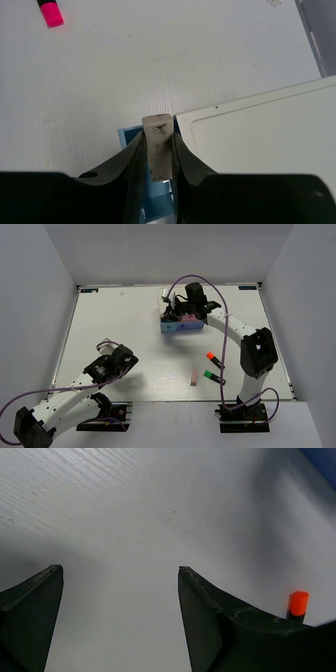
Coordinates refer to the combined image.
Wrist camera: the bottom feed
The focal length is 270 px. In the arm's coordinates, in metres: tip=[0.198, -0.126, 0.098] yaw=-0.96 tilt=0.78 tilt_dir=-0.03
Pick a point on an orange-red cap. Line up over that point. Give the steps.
Orange-red cap: at (298, 602)
Going straight down, the gripper lands at: (68, 535)
Offset right in the image ≈ 0.346 m
Offset up in the image ≈ -0.149 m
Image right, in the arm's axes = (cos(yaw), sin(yaw)) = (cos(-0.96), sin(-0.96)) = (0.574, -0.819)
Image up, in the arm's axes = (-sin(yaw), cos(yaw)) = (0.819, 0.574)
Move = offset right * image right + offset up * image up = 0.346 * (0.574, -0.819) + (-0.149) * (0.819, 0.574) = (0.077, -0.369) m
Target = tip + move = (0.198, -0.126) + (0.077, -0.369) = (0.275, -0.495) m
Length of the move = sqrt(0.077^2 + (-0.369)^2) = 0.377 m
Lined up before moving (within 0.02 m)? 0.377 >= 0.02, so no
